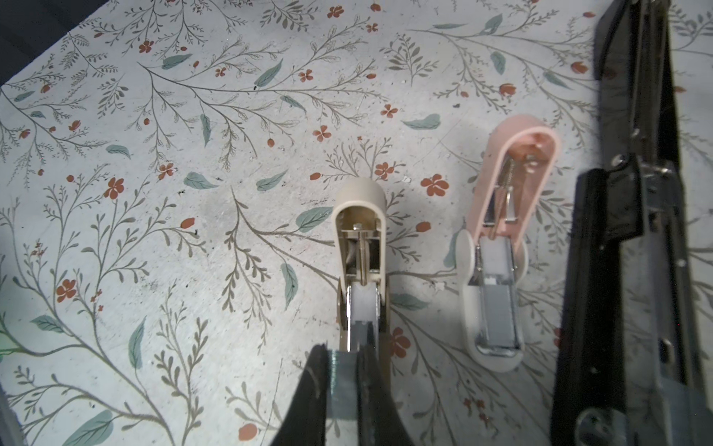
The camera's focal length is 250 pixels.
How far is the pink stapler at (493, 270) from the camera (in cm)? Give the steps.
Actual span: about 11.0 cm
Edge pixels: (477, 362), (523, 114)
Span in the image = sqrt((523 - 477)^2 + (362 - 114)^2) = 252 px
Depth = focal length * actual span / span in the image = 250 * 11.0 / 252 = 10.9 cm
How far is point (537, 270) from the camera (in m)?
0.143
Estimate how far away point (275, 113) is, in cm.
21.3
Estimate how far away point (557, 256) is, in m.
0.144
